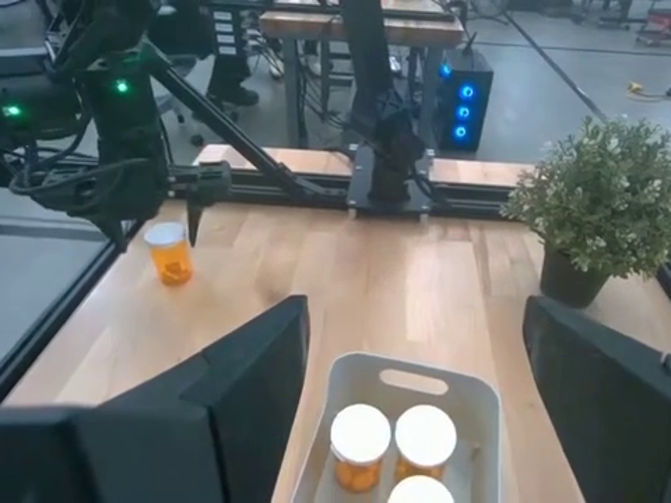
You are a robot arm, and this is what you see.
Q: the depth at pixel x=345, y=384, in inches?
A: about 15.2 inches
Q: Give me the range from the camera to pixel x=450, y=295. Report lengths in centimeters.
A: about 54.1 centimeters
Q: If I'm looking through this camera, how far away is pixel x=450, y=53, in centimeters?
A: about 261.5 centimeters
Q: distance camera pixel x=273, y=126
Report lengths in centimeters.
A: about 266.4 centimeters
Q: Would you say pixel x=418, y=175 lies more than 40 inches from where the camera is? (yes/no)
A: no
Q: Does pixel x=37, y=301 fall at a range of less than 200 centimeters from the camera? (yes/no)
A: yes
